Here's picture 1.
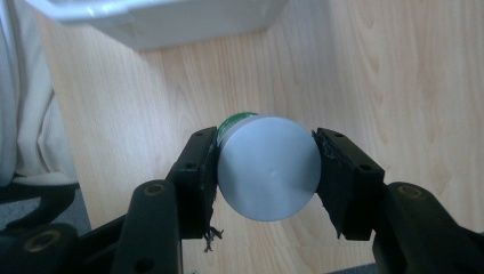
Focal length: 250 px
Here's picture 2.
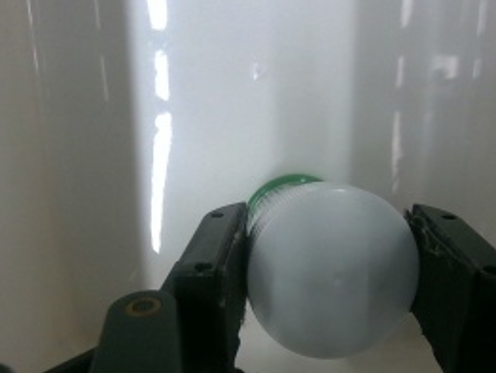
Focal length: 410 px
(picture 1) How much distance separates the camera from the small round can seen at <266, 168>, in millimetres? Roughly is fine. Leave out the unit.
89
